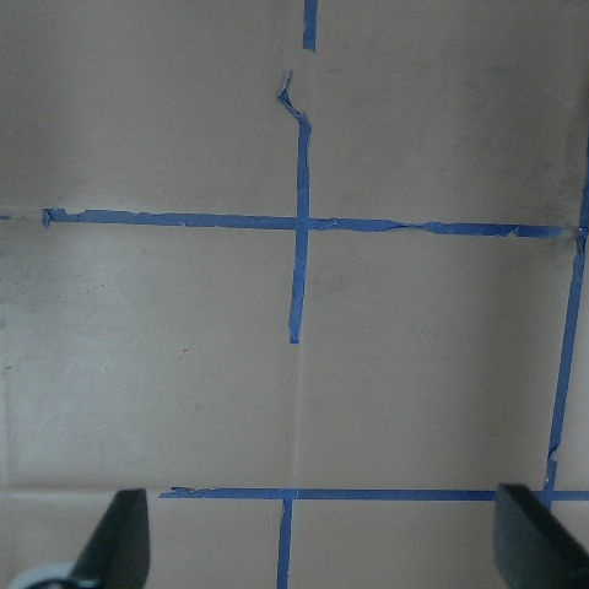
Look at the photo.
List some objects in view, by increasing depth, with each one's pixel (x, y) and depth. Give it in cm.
- blue tape strip: [49, 216], 45.5 cm
- blue tape strip: [302, 209], 46.4 cm
- blue tape strip: [284, 557], 52.0 cm

